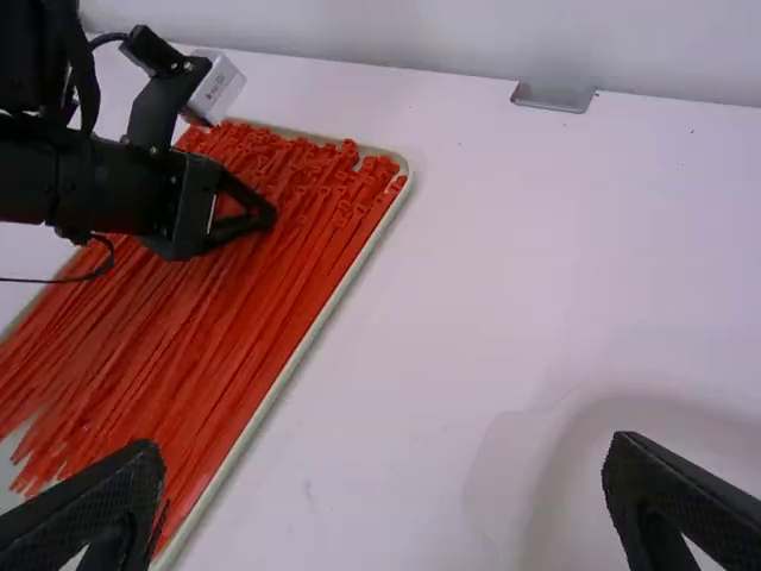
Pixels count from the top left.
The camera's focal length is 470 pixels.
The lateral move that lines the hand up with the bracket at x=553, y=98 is 146 mm to the right.
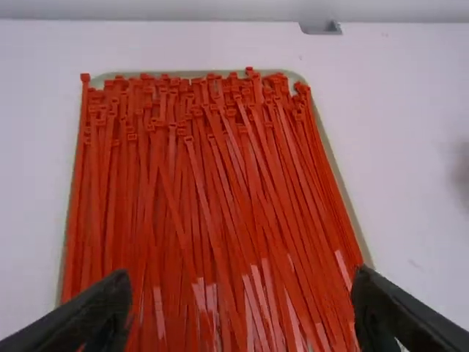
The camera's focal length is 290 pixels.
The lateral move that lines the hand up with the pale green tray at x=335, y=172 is 101 mm to the right.
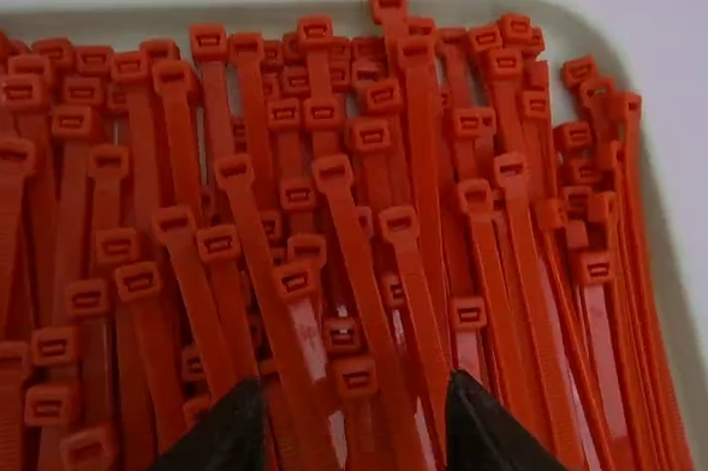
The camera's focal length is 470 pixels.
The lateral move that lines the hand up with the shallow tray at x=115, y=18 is 63 mm to the left.
